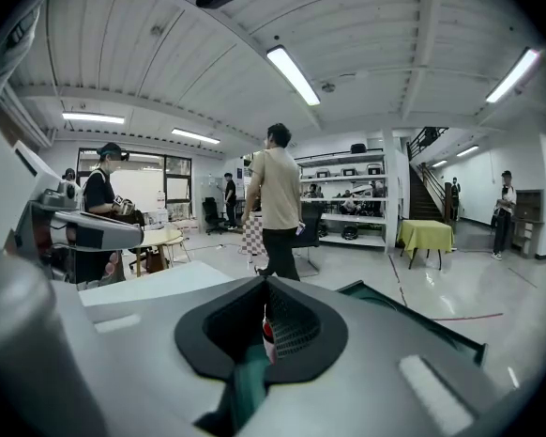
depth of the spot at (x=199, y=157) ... 4.57 meters.
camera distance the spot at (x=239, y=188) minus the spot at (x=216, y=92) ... 3.97 meters.
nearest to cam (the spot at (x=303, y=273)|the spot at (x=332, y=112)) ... The spot at (x=303, y=273).
